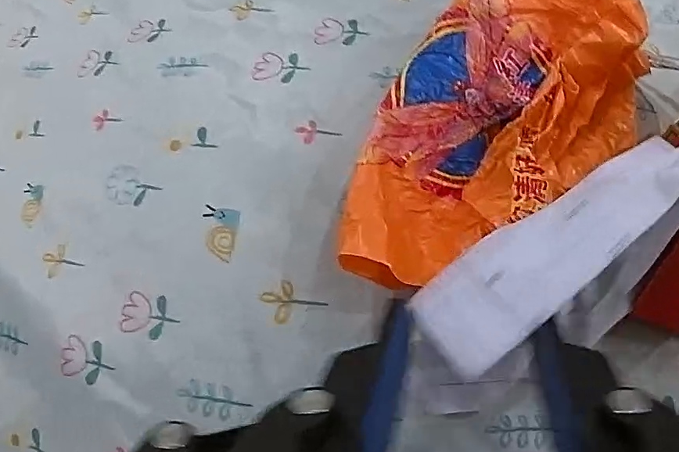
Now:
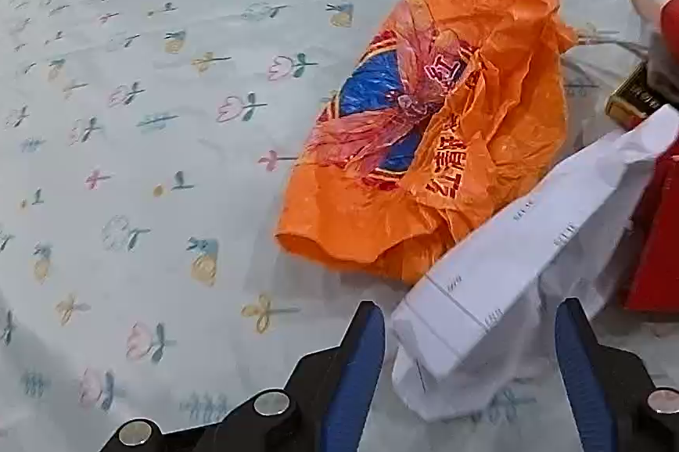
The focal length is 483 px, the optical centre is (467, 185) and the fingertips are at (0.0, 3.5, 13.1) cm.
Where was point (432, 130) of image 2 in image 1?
[504, 141]
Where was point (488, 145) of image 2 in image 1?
[556, 164]
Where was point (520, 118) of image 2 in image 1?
[587, 139]
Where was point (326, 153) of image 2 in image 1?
[386, 148]
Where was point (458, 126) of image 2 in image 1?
[534, 144]
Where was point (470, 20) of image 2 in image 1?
[545, 15]
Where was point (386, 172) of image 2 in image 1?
[445, 176]
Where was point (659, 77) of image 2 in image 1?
out of view
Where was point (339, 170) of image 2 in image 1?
[397, 169]
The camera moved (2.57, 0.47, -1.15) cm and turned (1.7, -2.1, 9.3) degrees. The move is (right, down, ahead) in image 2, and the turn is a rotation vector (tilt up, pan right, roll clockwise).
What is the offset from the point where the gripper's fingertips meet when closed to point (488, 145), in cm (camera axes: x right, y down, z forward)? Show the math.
Match in image 1: (556, 164)
Lens distortion: small
With the camera's turn undone = (556, 164) rotated by (-1.7, 2.1, -9.3) degrees = (571, 163)
Parallax in x = 571 - 488 = 83 px
Pixels from centre = 571 - 467 = 104 px
Depth = (focal length * move right - pixels from centre * move ahead) / parallax = (483 * 2.57 - 104 * (-1.15)) / 83 = (1241.31 - (-119.6)) / 83 = 1360.91 / 83 = 16.4 cm
Right of the camera = (x - centre x) * depth / focal length = (488 - 467) * 16.4 / 483 = 0.7 cm
Down from the camera = (y - centre y) * depth / focal length = (145 - 185) * 16.4 / 483 = -1.4 cm
From the fingertips = (right, down, depth) - fingertips = (0.7, -1.4, 16.4) - (0.0, 3.5, 13.1) = (0.7, -4.9, 3.3) cm
Between the fingers? no
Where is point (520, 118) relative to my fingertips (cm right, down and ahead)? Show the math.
Match in image 1: (587, 139)
Lens distortion: small
With the camera's turn undone = (587, 139) rotated by (-1.7, 2.1, -9.3) degrees = (598, 133)
Parallax in x = 598 - 520 = 78 px
Pixels from centre = 598 - 467 = 131 px
Depth = (focal length * move right - pixels from centre * move ahead) / parallax = (483 * 2.57 - 131 * (-1.15)) / 78 = (1241.31 - (-150.65)) / 78 = 1391.96 / 78 = 17.8 cm
Right of the camera = (x - centre x) * depth / focal length = (520 - 467) * 17.8 / 483 = 2.0 cm
Down from the camera = (y - centre y) * depth / focal length = (118 - 185) * 17.8 / 483 = -2.5 cm
From the fingertips = (right, down, depth) - fingertips = (2.0, -2.5, 17.8) - (0.0, 3.5, 13.1) = (2.0, -6.0, 4.7) cm
Between the fingers? no
